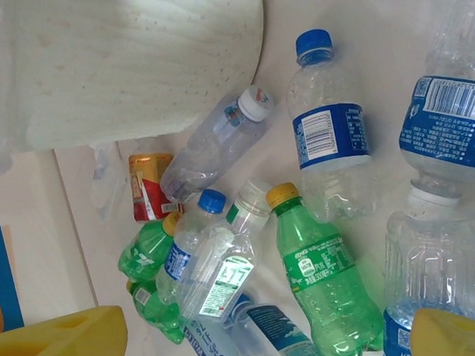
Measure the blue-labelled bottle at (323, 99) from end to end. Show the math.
Physical size ≈ 15.3 cm
Opposite edges: (313, 29), (341, 215)
Apparent size = √((341 − 313)² + (215 − 29)²) = 188 px
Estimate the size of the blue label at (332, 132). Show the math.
Physical size ≈ 5.2 cm
Opposite edges: (296, 141), (363, 126)
Apparent size = √((363 − 296)² + (141 − 126)²) = 69 px
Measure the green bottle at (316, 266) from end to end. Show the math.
Physical size ≈ 15.5 cm
Opposite edges: (276, 187), (361, 355)
Apparent size = √((361 − 276)² + (355 − 187)²) = 188 px
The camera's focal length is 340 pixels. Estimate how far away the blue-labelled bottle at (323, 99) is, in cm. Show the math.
Distance = focal length × physical size ÷ apparent size = 340 × 15.3 ÷ 188 = 27.7 cm
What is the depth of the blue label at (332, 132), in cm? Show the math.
Distance = focal length × physical size ÷ apparent size = 340 × 5.2 ÷ 69 = 25.6 cm
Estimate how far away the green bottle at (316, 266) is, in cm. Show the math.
Distance = focal length × physical size ÷ apparent size = 340 × 15.5 ÷ 188 = 28.0 cm
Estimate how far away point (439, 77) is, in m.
0.193
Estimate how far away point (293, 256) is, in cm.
28.3
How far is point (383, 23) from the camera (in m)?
0.268
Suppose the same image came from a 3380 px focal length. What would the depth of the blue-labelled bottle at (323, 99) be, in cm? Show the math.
Distance = focal length × physical size ÷ apparent size = 3380 × 15.3 ÷ 188 = 275.1 cm
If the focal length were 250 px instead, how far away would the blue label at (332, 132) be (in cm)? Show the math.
Distance = focal length × physical size ÷ apparent size = 250 × 5.2 ÷ 69 = 18.8 cm
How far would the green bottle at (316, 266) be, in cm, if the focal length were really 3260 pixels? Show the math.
Distance = focal length × physical size ÷ apparent size = 3260 × 15.5 ÷ 188 = 268.8 cm
